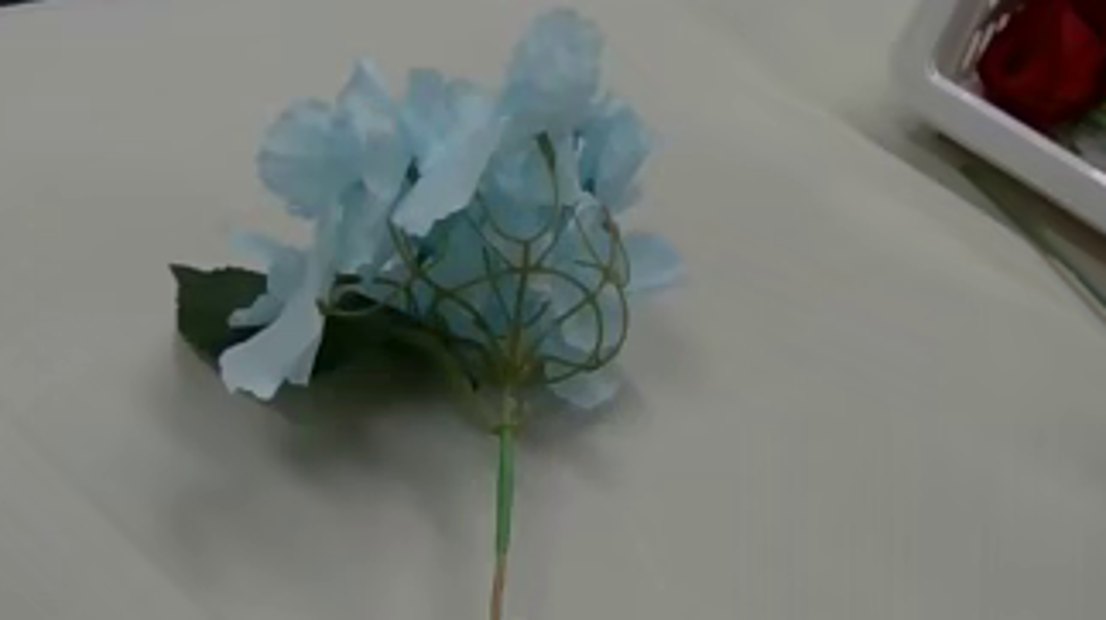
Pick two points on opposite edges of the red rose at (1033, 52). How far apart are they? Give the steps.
Physical size ≈ 7.1 cm
Edge pixels: (997, 25), (1098, 101)
Apparent size = √((1098 - 997)² + (101 - 25)²) = 126 px
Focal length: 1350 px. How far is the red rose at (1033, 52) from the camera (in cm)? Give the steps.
Distance = focal length × physical size / apparent size = 1350 × 7.1 / 126 = 76.1 cm
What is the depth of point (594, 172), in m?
0.41
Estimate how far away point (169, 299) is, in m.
0.43
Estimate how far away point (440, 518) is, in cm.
40.6
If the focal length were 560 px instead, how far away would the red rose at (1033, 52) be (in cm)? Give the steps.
Distance = focal length × physical size / apparent size = 560 × 7.1 / 126 = 31.6 cm
